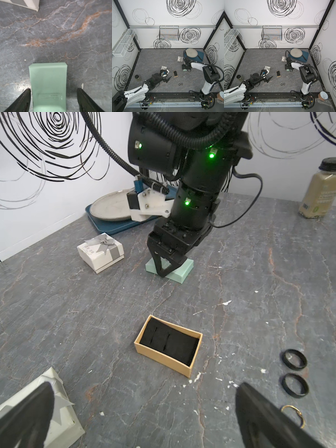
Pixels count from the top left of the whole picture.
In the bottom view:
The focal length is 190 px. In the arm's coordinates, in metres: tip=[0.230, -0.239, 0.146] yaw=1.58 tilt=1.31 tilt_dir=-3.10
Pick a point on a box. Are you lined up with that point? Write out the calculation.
Box: pixel (162, 359)
Spot straight below the gripper: (164, 446)
Offset right in the picture: about 0.005 m
Offset up in the picture: about 0.079 m
Picture right, in the arm's axes = (cos(yaw), sin(yaw)) = (cos(1.58), sin(1.58)) = (-0.009, 1.000)
Picture up, in the arm's axes = (-sin(yaw), cos(yaw)) = (-1.000, -0.009)
Move = offset right * picture right + offset up * picture up = 0.005 * (-0.009, 1.000) + 0.079 * (-1.000, -0.009) = (-0.079, 0.004) m
Target = tip + move = (0.230, -0.239) + (-0.079, 0.004) = (0.151, -0.235) m
Distance to move = sqrt((-0.079)^2 + 0.004^2) = 0.079 m
Lined up (within 0.02 m)? 0.079 >= 0.02, so no
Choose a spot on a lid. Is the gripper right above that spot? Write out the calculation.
Lid: pixel (182, 274)
Spot straight below the gripper: (164, 446)
Offset right in the picture: about 0.051 m
Offset up in the picture: about 0.224 m
Picture right, in the arm's axes = (cos(yaw), sin(yaw)) = (cos(1.58), sin(1.58)) = (-0.009, 1.000)
Picture up, in the arm's axes = (-sin(yaw), cos(yaw)) = (-1.000, -0.009)
Move = offset right * picture right + offset up * picture up = 0.051 * (-0.009, 1.000) + 0.224 * (-1.000, -0.009) = (-0.224, 0.049) m
Target = tip + move = (0.230, -0.239) + (-0.224, 0.049) = (0.006, -0.190) m
Distance to move = sqrt((-0.224)^2 + 0.049^2) = 0.229 m
Lined up (within 0.02 m)? 0.229 >= 0.02, so no
